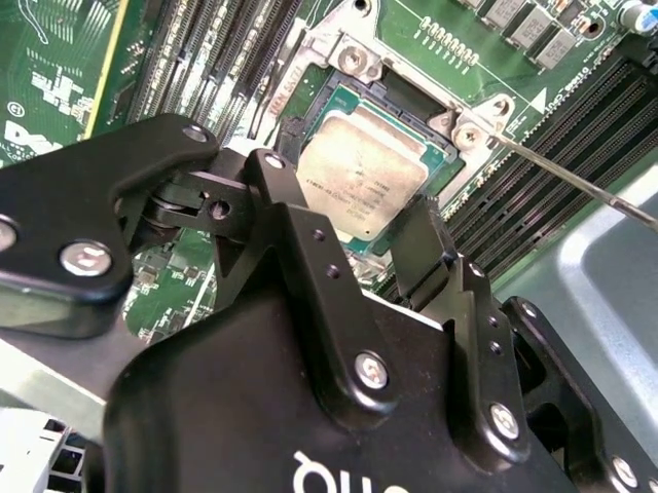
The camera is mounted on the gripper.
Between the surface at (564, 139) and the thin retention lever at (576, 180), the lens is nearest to the thin retention lever at (576, 180).
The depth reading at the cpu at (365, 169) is one hundred forty-two millimetres.
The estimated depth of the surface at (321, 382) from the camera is sixty-six millimetres.
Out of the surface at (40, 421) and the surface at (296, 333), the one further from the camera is the surface at (40, 421).
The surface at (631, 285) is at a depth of one hundred forty-two millimetres.
